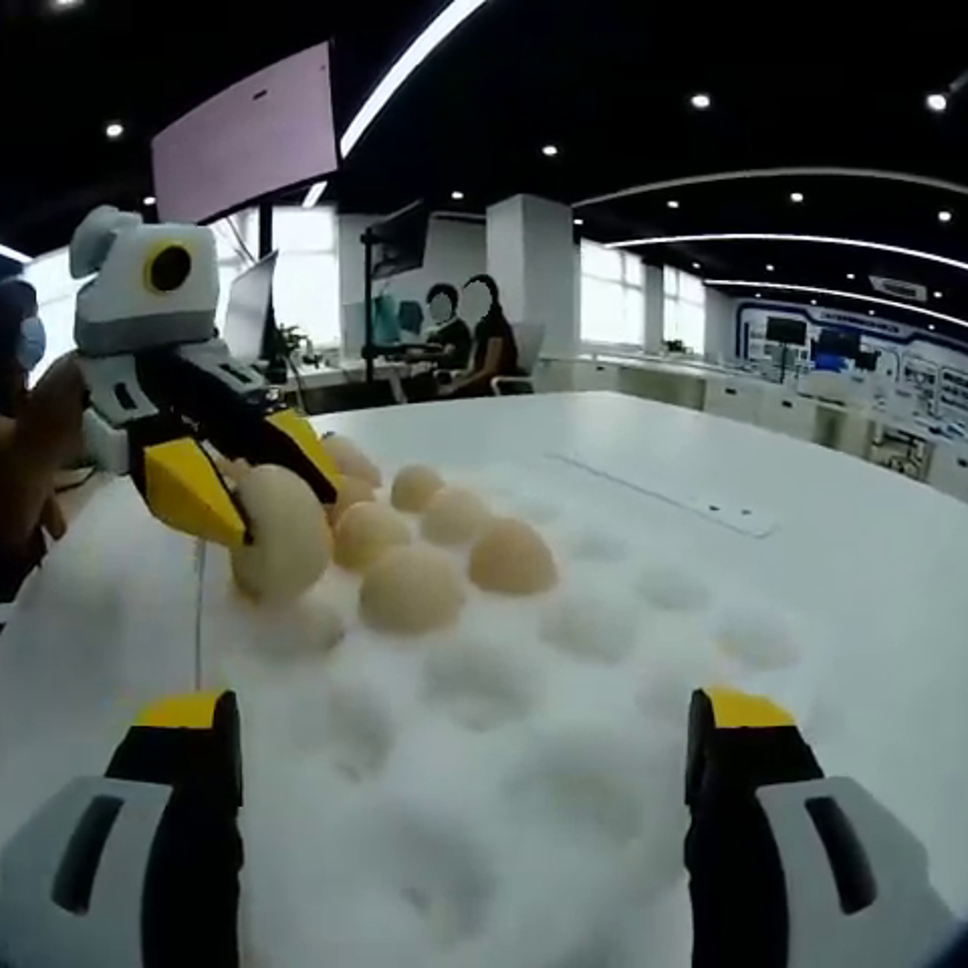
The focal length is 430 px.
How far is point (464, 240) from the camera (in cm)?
473.6
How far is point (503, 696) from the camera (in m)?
0.13
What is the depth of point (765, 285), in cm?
501.7
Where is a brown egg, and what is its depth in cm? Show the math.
Pixel: (511, 559)
Opposite edges: (470, 556), (553, 556)
Span in pixels = 553 - 470 = 83 px
Physical span ≈ 3.9 cm
Distance = focal length * physical span / span in pixels = 430 * 3.9 / 83 = 20.2 cm
